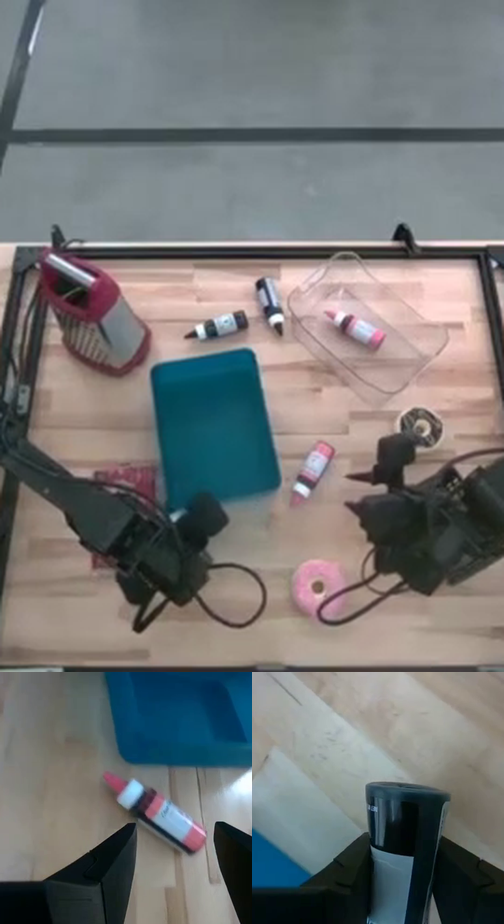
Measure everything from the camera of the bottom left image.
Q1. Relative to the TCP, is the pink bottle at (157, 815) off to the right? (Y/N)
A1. N.

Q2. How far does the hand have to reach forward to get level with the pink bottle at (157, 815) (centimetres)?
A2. 9.7 cm.

